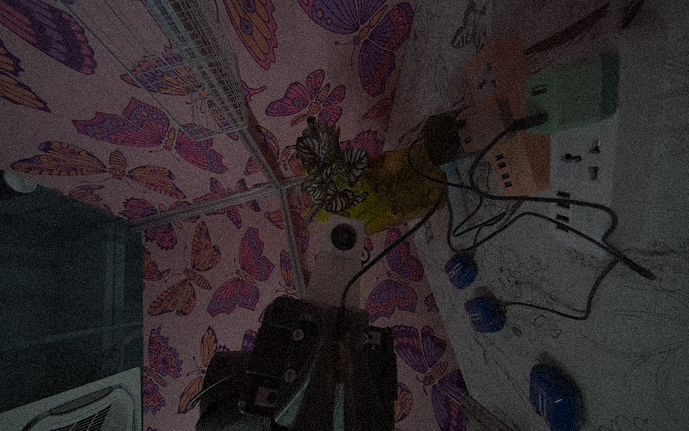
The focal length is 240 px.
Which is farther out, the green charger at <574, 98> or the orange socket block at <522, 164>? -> orange socket block
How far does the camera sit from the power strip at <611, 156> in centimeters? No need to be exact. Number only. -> 18
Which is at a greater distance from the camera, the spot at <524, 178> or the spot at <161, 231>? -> spot at <161, 231>
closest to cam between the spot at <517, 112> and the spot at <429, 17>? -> spot at <517, 112>
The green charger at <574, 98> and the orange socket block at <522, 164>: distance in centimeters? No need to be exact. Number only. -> 10
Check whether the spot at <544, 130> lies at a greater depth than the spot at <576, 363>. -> no
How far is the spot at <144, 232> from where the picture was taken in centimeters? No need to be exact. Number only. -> 91
